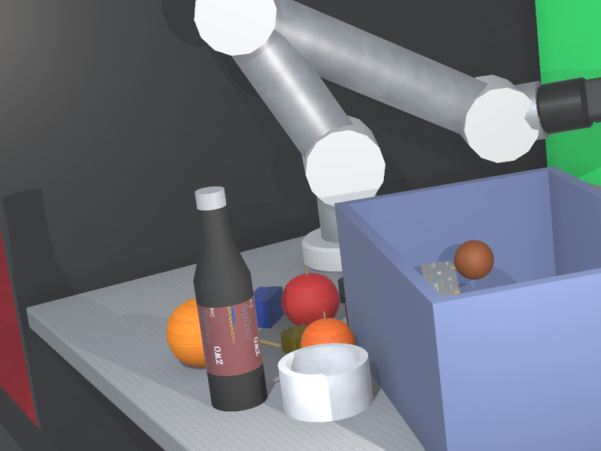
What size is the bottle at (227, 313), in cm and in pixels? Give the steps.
Actual size ~ 23.6 cm
Edge pixels: (209, 187), (241, 410)
Apparent size = sqrt((241 - 209)**2 + (410 - 187)**2) = 225 px
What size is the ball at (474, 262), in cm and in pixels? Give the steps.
Actual size ~ 4.2 cm
Edge pixels: (474, 240), (474, 279)
Apparent size = 279 - 240 = 39 px
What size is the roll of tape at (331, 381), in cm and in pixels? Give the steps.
Actual size ~ 9.1 cm
Edge pixels: (281, 388), (370, 376)
Apparent size = sqrt((370 - 281)**2 + (388 - 376)**2) = 90 px
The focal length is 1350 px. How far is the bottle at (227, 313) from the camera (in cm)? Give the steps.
Distance from the camera = focal length * actual size / apparent size = 1350 * 23.6 / 225 = 141.6 cm
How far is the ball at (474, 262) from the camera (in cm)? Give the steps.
Distance from the camera = focal length * actual size / apparent size = 1350 * 4.2 / 39 = 145.4 cm
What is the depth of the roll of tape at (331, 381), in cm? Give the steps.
Distance from the camera = focal length * actual size / apparent size = 1350 * 9.1 / 90 = 136.5 cm
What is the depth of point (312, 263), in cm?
183.8
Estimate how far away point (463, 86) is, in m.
1.868
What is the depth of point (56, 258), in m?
1.849
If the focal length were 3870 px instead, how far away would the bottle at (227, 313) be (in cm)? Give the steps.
Distance from the camera = focal length * actual size / apparent size = 3870 * 23.6 / 225 = 405.9 cm
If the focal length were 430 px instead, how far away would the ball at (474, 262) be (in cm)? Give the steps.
Distance from the camera = focal length * actual size / apparent size = 430 * 4.2 / 39 = 46.3 cm
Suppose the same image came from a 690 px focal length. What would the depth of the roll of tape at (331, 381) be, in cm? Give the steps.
Distance from the camera = focal length * actual size / apparent size = 690 * 9.1 / 90 = 69.8 cm
